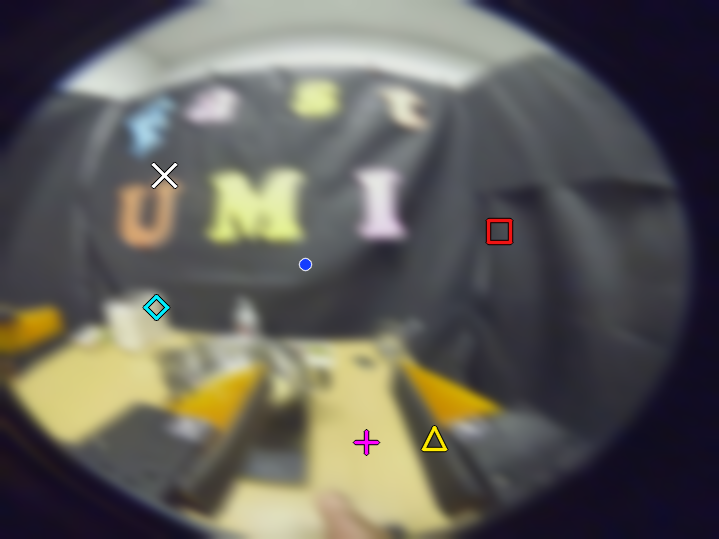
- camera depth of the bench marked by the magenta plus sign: 31.0 centimeters.
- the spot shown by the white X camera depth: 67.9 centimeters.
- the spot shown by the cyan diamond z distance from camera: 58.3 centimeters.
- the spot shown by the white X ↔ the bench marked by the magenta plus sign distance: 120.8 centimeters.
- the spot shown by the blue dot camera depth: 85.5 centimeters.
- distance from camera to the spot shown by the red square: 81.5 centimeters.
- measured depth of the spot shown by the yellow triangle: 6.8 centimeters.
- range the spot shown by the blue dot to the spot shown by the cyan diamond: 58.0 centimeters.
